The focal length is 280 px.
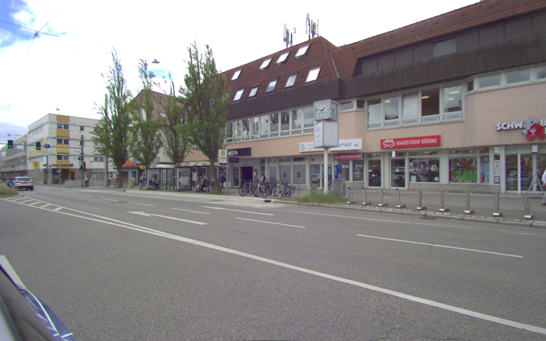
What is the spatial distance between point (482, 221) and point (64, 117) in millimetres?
76642

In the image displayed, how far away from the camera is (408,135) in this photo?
63.2 ft

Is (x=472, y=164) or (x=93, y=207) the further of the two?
(x=472, y=164)

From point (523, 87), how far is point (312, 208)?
13.0 metres

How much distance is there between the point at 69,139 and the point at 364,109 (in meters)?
67.4

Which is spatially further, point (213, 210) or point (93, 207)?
point (93, 207)

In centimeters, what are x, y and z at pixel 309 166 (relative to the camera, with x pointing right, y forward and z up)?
(355, 2453, 25)

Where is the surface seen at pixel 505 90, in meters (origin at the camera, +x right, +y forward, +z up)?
(12.91, 15.49, 4.20)

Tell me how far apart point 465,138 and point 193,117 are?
19.0 metres

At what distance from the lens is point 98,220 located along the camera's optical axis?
9.08m

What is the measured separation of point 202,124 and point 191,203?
390 inches

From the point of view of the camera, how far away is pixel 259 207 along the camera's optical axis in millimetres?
13342

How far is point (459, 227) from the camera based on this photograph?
25.5 feet

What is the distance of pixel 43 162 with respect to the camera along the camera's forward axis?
211 ft

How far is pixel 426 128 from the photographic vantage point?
18.6m

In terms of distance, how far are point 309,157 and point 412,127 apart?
27.5 feet

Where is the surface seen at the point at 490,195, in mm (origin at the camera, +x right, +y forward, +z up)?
(11559, 14823, -1324)

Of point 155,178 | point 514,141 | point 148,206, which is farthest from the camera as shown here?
point 155,178

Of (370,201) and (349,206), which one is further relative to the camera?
(370,201)

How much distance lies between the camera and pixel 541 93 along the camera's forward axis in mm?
14545

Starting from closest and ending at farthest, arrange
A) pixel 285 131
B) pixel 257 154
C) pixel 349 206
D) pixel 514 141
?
1. pixel 349 206
2. pixel 514 141
3. pixel 285 131
4. pixel 257 154

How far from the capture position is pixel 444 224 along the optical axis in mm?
8501

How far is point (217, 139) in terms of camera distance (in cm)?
2321
